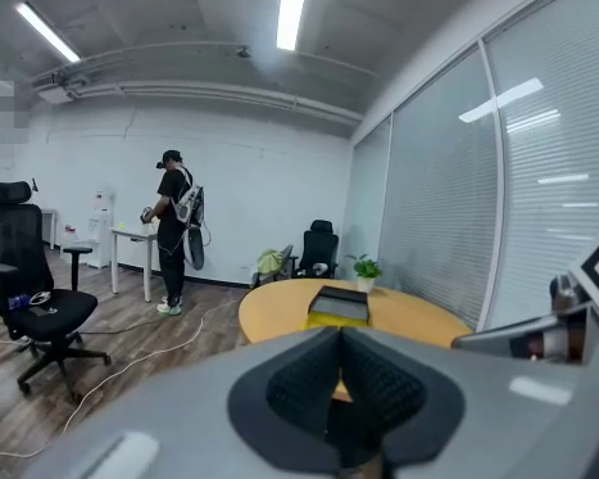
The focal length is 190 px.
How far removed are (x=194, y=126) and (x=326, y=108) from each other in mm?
2070

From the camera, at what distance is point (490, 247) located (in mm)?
622

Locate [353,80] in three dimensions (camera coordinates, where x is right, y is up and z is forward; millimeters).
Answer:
(708, 2334, 2232)

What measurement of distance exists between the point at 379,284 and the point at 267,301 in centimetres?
116.1

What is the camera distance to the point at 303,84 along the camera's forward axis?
2.487 metres

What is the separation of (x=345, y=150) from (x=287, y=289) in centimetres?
266.5

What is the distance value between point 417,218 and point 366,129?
5.565ft

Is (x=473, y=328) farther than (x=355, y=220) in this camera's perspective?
No

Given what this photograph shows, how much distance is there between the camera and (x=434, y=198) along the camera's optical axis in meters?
1.028

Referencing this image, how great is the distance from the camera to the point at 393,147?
155.9 centimetres

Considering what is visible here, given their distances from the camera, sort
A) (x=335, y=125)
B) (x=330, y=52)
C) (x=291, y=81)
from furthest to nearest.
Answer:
(x=335, y=125) → (x=291, y=81) → (x=330, y=52)

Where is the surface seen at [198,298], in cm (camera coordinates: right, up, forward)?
(-127.2, -73.4, 230.2)

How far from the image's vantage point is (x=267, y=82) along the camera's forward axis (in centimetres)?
253.2

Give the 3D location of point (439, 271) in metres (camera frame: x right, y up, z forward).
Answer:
(0.801, -0.199, 0.937)

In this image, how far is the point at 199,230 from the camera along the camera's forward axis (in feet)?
6.560

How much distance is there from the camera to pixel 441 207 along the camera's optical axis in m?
0.959

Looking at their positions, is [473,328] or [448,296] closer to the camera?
[473,328]

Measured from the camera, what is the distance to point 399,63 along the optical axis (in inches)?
55.86

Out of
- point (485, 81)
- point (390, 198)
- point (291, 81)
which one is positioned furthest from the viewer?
point (291, 81)

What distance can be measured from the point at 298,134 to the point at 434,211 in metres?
2.509

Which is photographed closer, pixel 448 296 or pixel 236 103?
pixel 448 296

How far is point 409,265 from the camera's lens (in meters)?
1.221

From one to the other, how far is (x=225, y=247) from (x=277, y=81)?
105.09 inches
